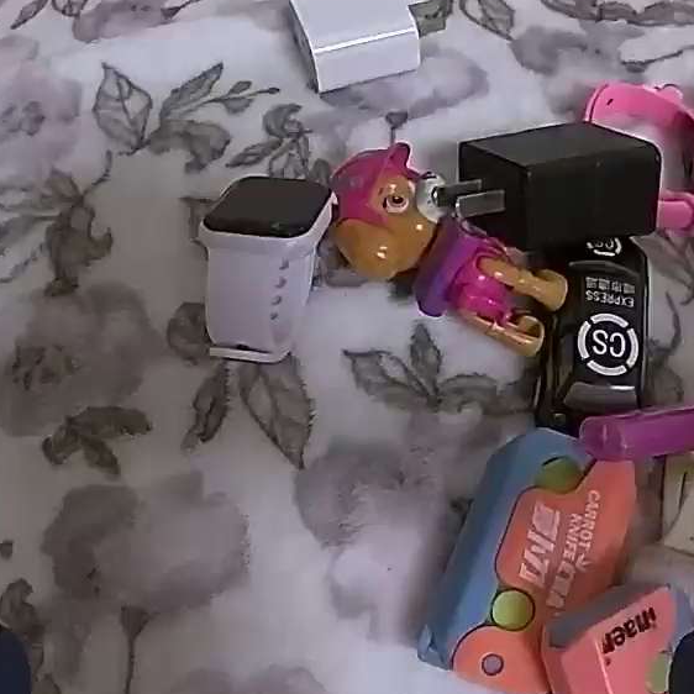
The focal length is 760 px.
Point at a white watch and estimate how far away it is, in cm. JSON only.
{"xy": [257, 264], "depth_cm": 22.9}
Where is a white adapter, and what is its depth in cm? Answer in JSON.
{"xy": [356, 30], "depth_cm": 28.7}
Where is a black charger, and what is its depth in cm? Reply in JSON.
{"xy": [566, 178], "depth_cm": 21.4}
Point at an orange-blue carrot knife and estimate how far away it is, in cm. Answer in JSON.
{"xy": [529, 567], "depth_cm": 19.7}
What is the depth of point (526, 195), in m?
0.214
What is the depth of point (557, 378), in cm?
22.1
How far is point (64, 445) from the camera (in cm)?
24.6
